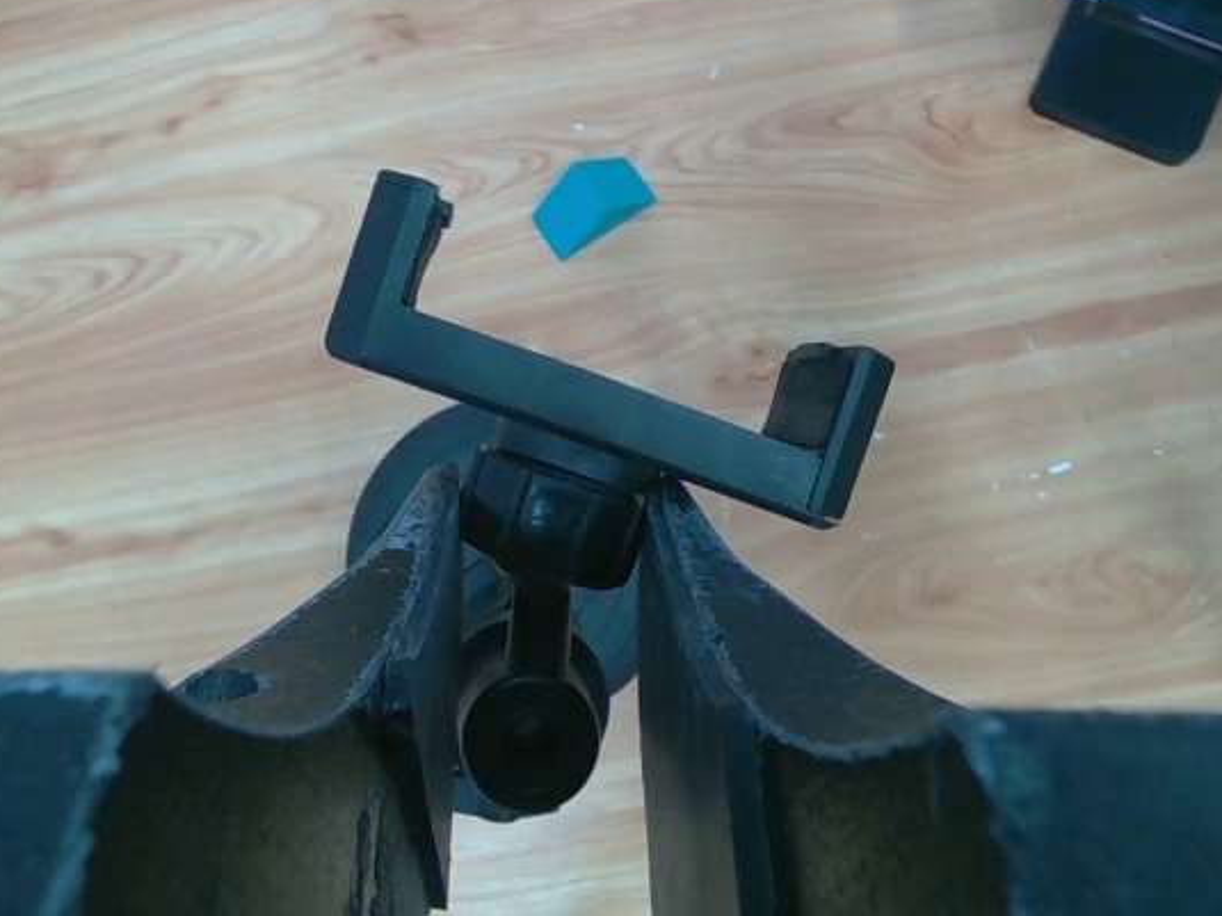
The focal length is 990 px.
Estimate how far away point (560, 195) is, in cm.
41.7
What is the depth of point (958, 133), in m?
0.422
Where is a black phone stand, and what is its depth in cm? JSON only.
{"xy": [1131, 81], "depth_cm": 41.3}
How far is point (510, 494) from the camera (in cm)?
13.1
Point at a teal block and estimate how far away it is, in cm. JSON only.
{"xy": [601, 195], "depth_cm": 40.7}
